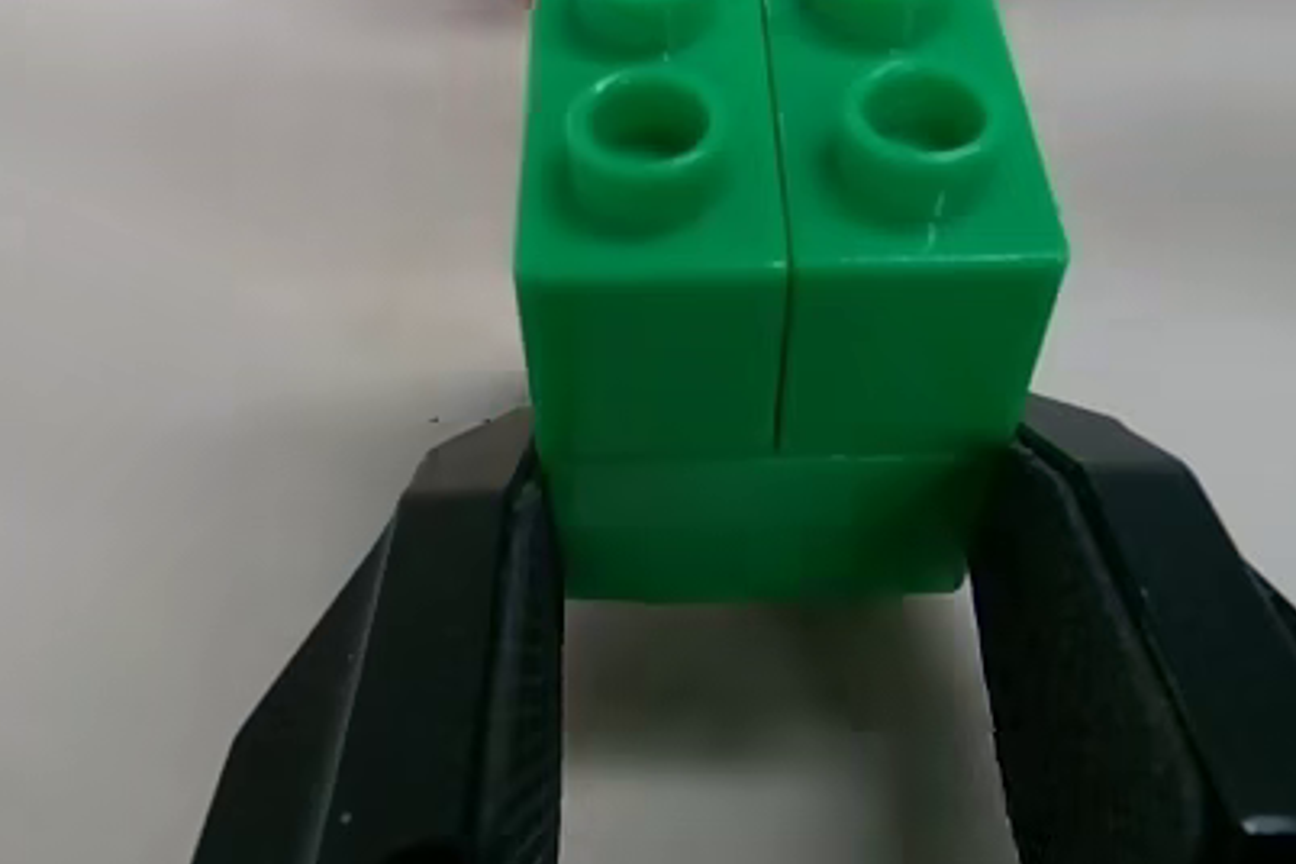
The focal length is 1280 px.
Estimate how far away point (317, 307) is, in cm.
11.8
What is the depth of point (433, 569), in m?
0.078
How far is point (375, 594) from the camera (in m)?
0.076
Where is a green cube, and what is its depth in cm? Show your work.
Location: (926, 233)
Edges: (783, 188), (1044, 177)
Size in pixels = √((1044 − 783)² + (188 − 177)²) = 261 px
Real size ≈ 1.6 cm
Depth = focal length × real size / size in pixels = 1280 × 1.6 / 261 = 7.8 cm
